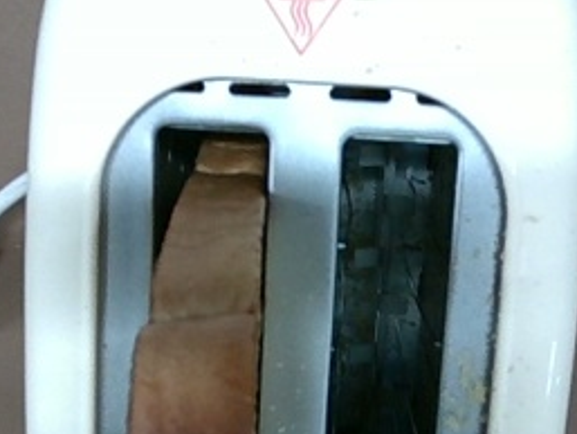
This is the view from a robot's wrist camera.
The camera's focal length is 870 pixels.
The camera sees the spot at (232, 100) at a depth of 192 mm.
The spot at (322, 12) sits 183 mm from the camera.
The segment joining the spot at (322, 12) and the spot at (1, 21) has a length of 210 mm.
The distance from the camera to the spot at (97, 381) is 203 mm.
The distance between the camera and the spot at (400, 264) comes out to 209 mm.
